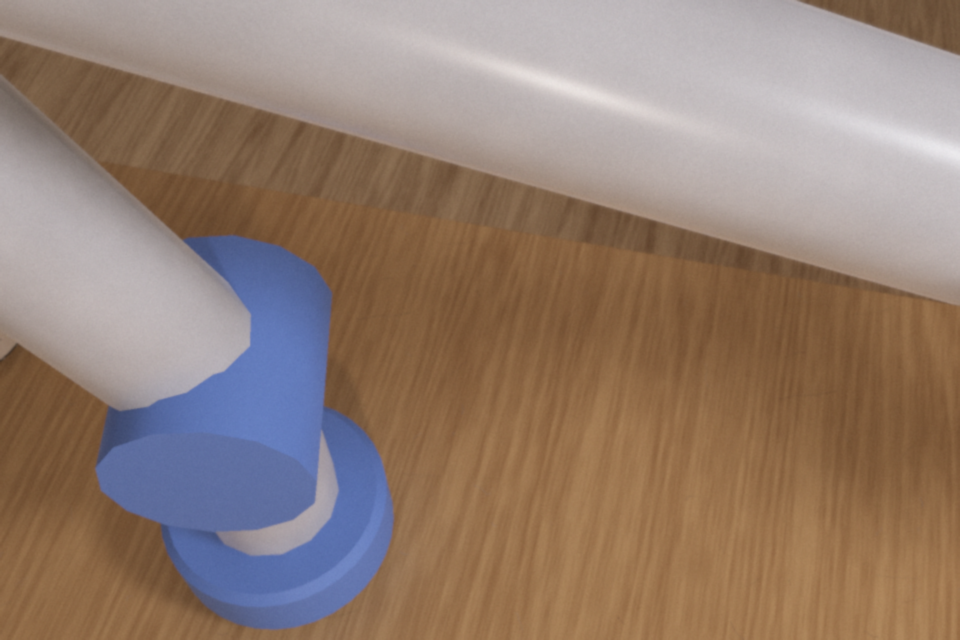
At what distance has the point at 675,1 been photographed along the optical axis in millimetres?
234

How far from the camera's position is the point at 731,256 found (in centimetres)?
167.5

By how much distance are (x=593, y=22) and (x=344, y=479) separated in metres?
0.302

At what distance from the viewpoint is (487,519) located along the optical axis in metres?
0.509

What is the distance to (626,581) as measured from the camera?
1.603 ft

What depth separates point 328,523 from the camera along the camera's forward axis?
47.4 cm

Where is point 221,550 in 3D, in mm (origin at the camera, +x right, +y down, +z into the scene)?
(-111, 99, 469)

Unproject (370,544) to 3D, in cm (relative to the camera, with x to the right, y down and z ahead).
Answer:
(-4.7, 9.7, 47.2)

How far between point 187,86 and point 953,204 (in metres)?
0.176

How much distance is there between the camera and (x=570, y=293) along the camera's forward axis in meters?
0.583

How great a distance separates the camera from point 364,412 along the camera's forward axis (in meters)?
0.546

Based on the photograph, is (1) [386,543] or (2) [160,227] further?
(1) [386,543]

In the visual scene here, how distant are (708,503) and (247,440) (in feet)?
0.789

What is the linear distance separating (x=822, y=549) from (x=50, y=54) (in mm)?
1906

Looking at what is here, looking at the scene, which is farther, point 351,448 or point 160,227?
point 351,448

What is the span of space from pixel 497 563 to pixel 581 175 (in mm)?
289

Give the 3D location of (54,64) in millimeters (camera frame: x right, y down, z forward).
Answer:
(-786, -472, 2013)

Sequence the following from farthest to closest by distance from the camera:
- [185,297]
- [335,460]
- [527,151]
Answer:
1. [335,460]
2. [185,297]
3. [527,151]

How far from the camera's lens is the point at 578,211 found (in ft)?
5.718

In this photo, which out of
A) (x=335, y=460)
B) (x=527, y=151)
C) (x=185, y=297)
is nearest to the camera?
(x=527, y=151)

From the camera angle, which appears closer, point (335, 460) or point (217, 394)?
point (217, 394)

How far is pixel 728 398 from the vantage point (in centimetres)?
54.1

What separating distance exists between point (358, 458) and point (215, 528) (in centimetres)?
9.1
